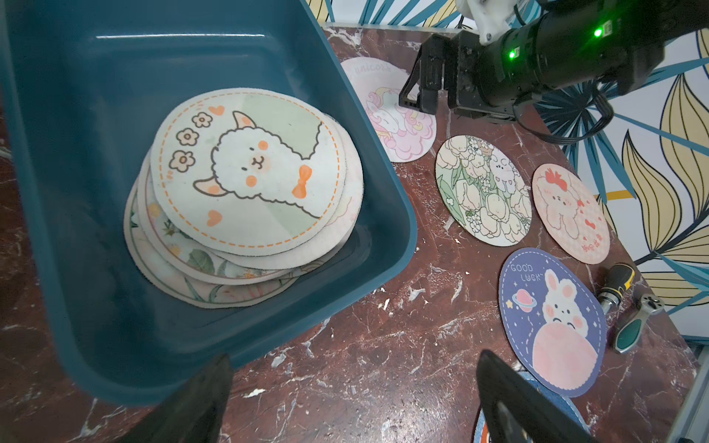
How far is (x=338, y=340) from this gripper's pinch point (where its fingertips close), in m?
0.16

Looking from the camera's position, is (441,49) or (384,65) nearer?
(441,49)

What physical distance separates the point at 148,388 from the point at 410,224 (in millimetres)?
205

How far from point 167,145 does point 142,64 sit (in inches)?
4.61

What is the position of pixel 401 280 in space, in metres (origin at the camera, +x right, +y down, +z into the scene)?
(0.055, 0.066, 0.288)

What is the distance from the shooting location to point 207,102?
0.25m

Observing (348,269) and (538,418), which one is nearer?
(538,418)

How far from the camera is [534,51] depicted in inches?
7.89

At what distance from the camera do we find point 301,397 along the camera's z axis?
217 mm

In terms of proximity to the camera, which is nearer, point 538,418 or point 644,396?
point 538,418

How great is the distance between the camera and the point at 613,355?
35.8cm

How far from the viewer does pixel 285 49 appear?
327 millimetres

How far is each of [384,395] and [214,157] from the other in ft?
0.88

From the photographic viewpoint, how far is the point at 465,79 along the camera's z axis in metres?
0.25

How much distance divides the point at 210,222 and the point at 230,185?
0.04m

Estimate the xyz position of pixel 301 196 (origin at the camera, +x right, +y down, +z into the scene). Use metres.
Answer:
(-0.052, -0.022, 0.247)

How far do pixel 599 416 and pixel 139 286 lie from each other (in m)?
0.53

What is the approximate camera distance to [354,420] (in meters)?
0.22

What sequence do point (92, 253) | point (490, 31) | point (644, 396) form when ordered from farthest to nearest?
1. point (644, 396)
2. point (490, 31)
3. point (92, 253)

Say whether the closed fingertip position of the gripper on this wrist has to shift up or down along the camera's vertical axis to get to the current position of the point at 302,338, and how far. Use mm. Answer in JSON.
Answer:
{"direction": "down", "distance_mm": 54}

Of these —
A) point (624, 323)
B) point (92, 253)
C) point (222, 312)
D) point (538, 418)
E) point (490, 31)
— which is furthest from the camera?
point (624, 323)

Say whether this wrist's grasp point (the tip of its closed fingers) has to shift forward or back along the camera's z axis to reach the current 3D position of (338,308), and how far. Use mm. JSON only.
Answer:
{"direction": "forward", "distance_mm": 86}

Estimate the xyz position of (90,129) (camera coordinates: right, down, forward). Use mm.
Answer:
(-237, -77, 223)

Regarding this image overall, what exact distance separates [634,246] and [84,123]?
2.831 ft

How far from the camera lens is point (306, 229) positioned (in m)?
0.24

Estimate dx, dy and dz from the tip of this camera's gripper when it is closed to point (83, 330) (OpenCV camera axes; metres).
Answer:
(-0.150, 0.007, 0.042)

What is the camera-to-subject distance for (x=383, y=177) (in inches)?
9.82
